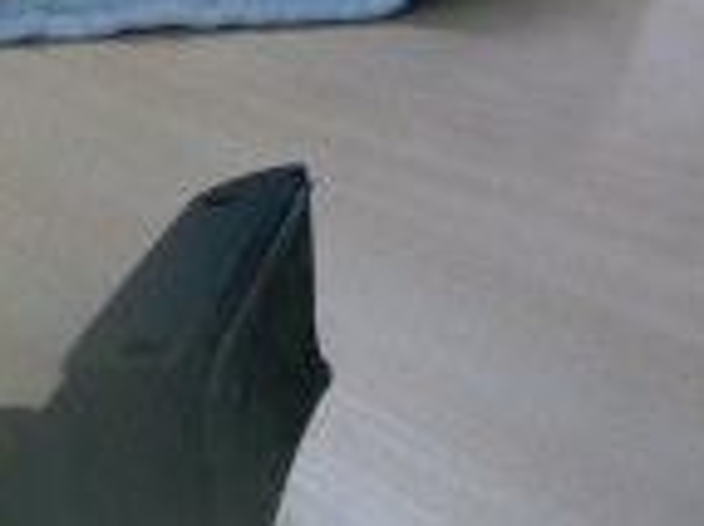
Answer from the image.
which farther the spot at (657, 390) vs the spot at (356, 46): The spot at (356, 46).
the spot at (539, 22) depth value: 21 centimetres.
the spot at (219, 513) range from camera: 8 centimetres.
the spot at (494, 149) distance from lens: 19 centimetres.
